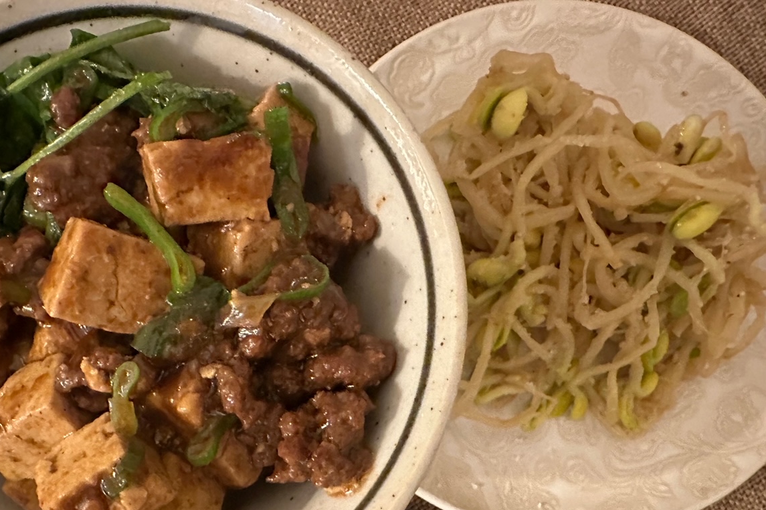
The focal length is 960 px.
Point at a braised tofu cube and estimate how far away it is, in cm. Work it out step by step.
Position in the image: (105, 278)
Edge pixels: (47, 269), (201, 269)
Apparent size = 201 − 47 = 154 px
Real size ≈ 3.6 cm
Distance from the camera = focal length × real size ÷ apparent size = 960 × 3.6 ÷ 154 = 22.4 cm
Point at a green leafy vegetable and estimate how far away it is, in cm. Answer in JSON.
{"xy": [3, 148], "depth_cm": 24.1}
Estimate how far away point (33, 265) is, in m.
0.232
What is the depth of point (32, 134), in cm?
24.2
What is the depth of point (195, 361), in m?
0.226
